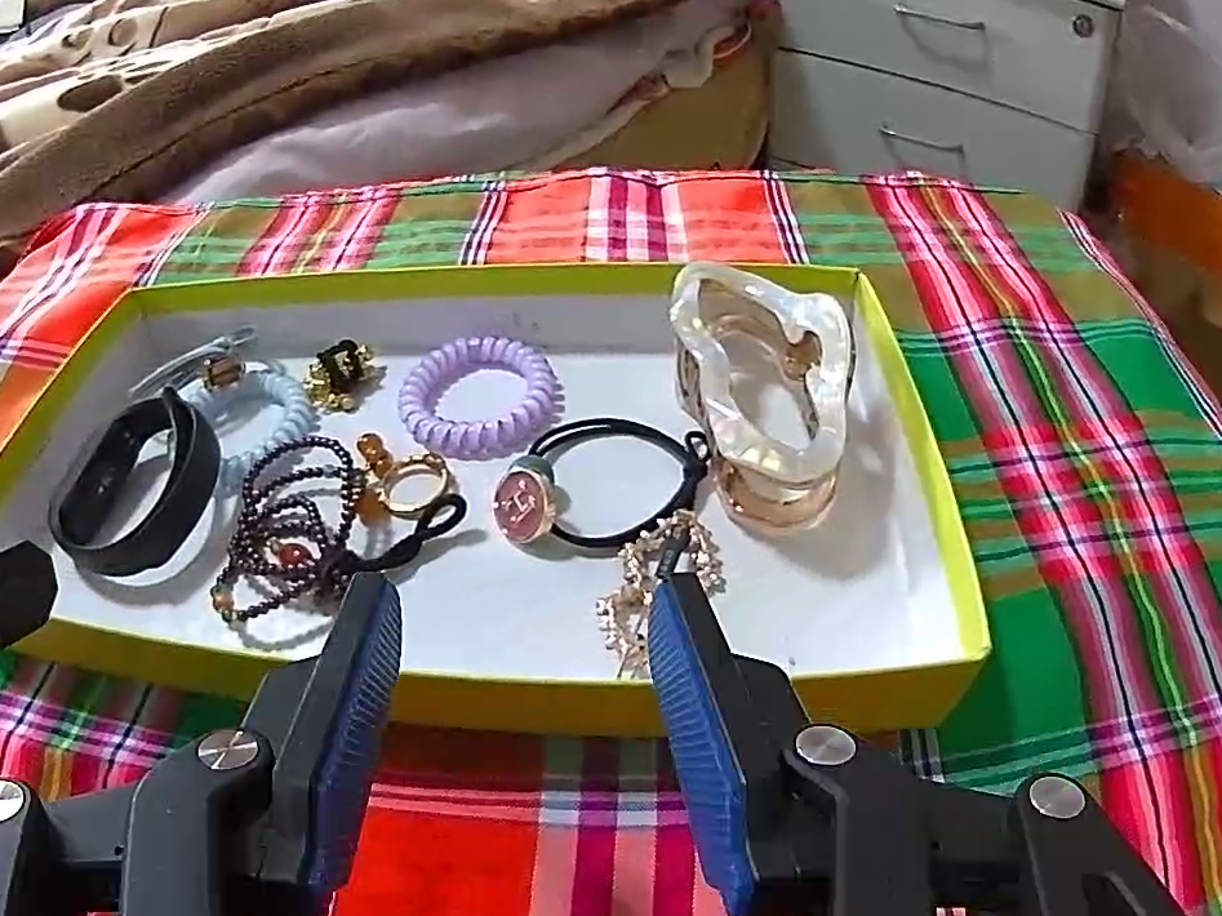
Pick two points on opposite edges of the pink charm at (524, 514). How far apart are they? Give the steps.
Actual span ≈ 2.3 cm
Edges: (519, 459), (527, 545)
Span in pixels = √((527 − 519)² + (545 − 459)²) = 86 px
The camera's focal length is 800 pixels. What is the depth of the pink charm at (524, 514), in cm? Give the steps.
Distance = focal length × actual span ÷ span in pixels = 800 × 2.3 ÷ 86 = 21.4 cm
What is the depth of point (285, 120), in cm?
54.8
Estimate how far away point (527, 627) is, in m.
0.195
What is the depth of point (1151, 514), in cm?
18.9
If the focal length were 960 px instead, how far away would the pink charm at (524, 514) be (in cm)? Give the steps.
Distance = focal length × actual span ÷ span in pixels = 960 × 2.3 ÷ 86 = 25.7 cm
